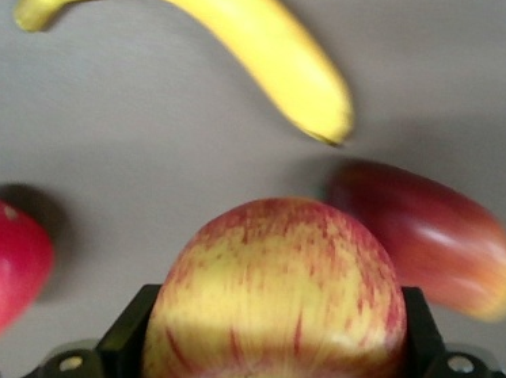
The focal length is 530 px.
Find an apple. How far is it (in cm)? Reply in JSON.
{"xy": [274, 344], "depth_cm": 11.3}
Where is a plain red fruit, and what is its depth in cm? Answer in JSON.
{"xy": [446, 243], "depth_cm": 26.3}
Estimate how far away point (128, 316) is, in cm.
13.4
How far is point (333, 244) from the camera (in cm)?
13.3
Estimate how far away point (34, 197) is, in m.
0.314
